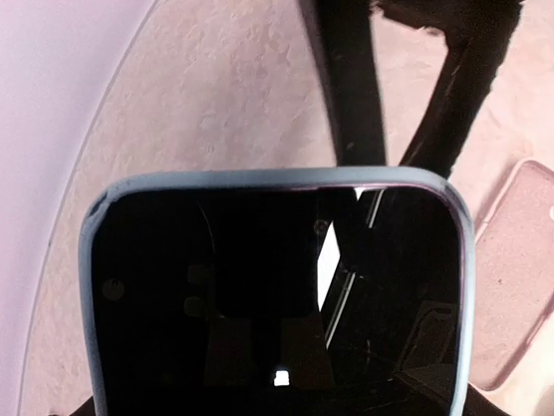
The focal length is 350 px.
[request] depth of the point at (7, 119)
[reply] ~34.3 centimeters.
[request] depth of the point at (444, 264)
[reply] ~5.7 centimeters.
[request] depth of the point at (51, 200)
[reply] ~42.8 centimeters.
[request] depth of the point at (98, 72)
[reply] ~44.7 centimeters.
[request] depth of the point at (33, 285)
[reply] ~41.9 centimeters.
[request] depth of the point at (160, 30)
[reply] ~42.3 centimeters.
